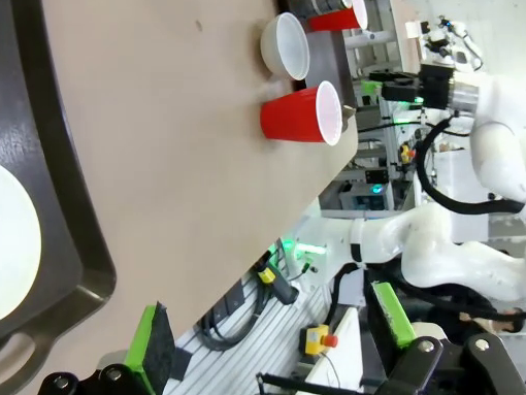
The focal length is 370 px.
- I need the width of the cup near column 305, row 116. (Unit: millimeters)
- About 78 millimeters
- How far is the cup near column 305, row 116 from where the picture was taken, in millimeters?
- About 534 millimeters
